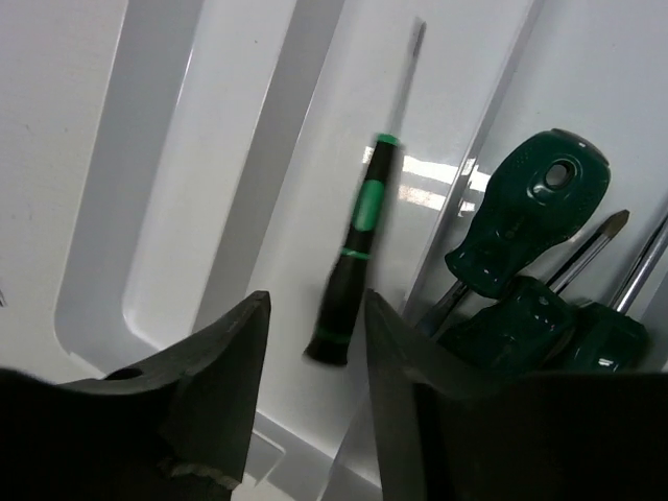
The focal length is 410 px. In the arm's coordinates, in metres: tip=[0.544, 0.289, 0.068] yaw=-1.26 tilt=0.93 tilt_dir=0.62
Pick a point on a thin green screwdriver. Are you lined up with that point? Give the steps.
Thin green screwdriver: at (347, 284)
Going straight down, the gripper lands at: (338, 296)
Gap right in the image ≈ 0.004 m
Gap up in the image ≈ 0.005 m
Image right, in the arm's axes = (cos(yaw), sin(yaw)) = (cos(-1.26), sin(-1.26)) = (0.306, -0.952)
Image up, in the arm's axes = (-sin(yaw), cos(yaw)) = (0.952, 0.306)
Move = gap right × image right + gap up × image up = 0.004 × (0.306, -0.952) + 0.005 × (0.952, 0.306) = (0.006, -0.002) m
Goal = tip + move = (0.544, 0.289) + (0.006, -0.002) = (0.550, 0.287) m
Distance to move = √(0.006² + (-0.002)²) = 0.006 m
Lined up (within 0.02 m)? 0.006 < 0.02, so yes
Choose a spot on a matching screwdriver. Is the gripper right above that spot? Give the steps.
Matching screwdriver: at (544, 192)
Going straight down, the gripper lands at: (338, 296)
Gap right in the image ≈ 0.075 m
Gap up in the image ≈ 0.038 m
Image right, in the arm's axes = (cos(yaw), sin(yaw)) = (cos(-1.26), sin(-1.26)) = (0.306, -0.952)
Image up, in the arm's axes = (-sin(yaw), cos(yaw)) = (0.952, 0.306)
Move = gap right × image right + gap up × image up = 0.075 × (0.306, -0.952) + 0.038 × (0.952, 0.306) = (0.059, -0.060) m
Goal = tip + move = (0.544, 0.289) + (0.059, -0.060) = (0.603, 0.229) m
Distance to move = √(0.059² + (-0.060)²) = 0.084 m
Lined up (within 0.02 m)? 0.084 ≥ 0.02, so no
